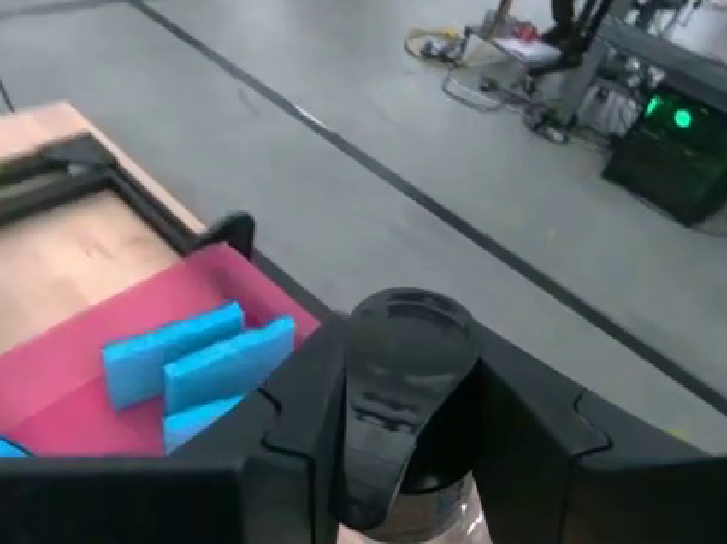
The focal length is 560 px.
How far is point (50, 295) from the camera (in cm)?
48.1
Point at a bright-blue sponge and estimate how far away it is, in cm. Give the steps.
Position in the image: (134, 356)
Endpoints: (106, 379), (237, 334)
Apparent size = √((237 - 106)² + (379 - 334)²) = 139 px
True size ≈ 9.5 cm
Distance from the camera = focal length · true size / apparent size = 560 · 9.5 / 139 = 38.3 cm
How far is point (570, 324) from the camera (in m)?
1.85
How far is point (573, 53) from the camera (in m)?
3.10
